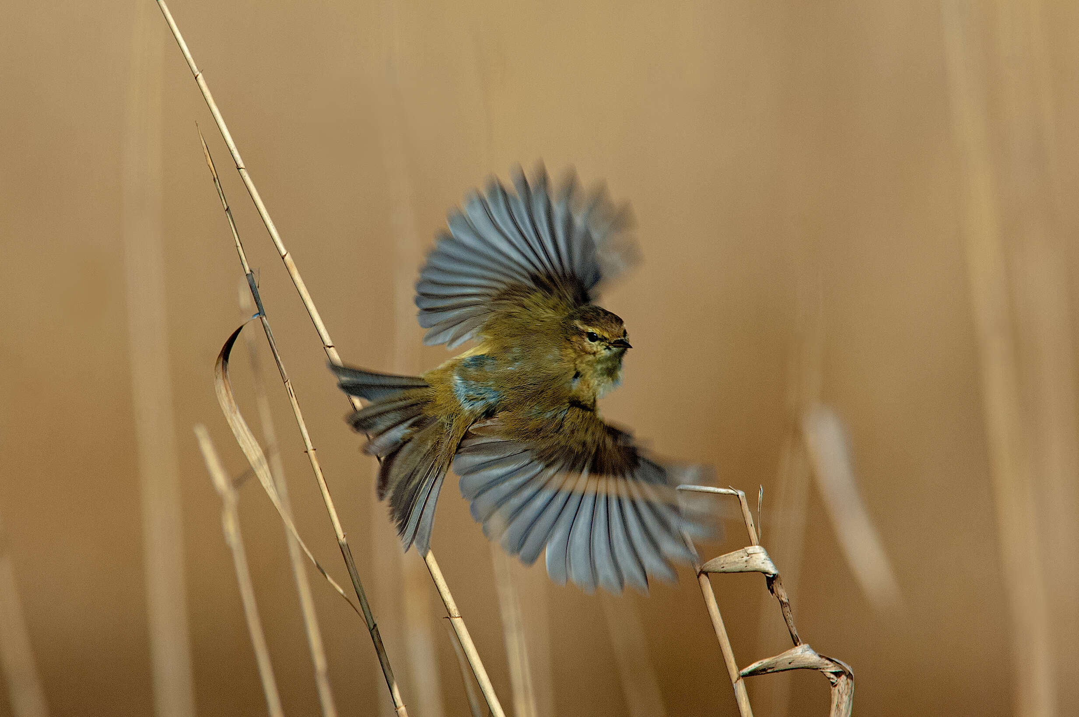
Input: Give me the range from the camera to the curled dried reed leaf located at [257, 451]. [m]
Output: 0.385 m
